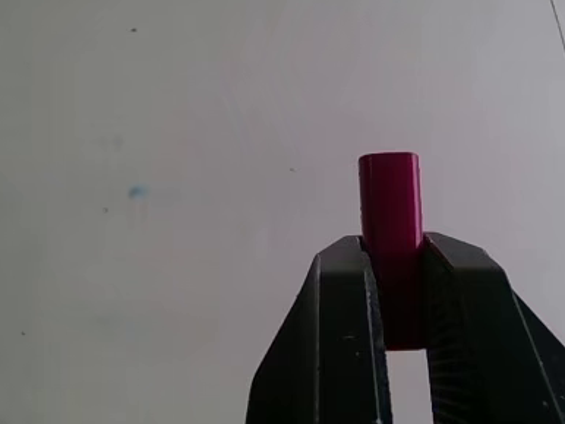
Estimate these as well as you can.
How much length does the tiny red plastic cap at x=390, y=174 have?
It comes to about 3.2 centimetres.
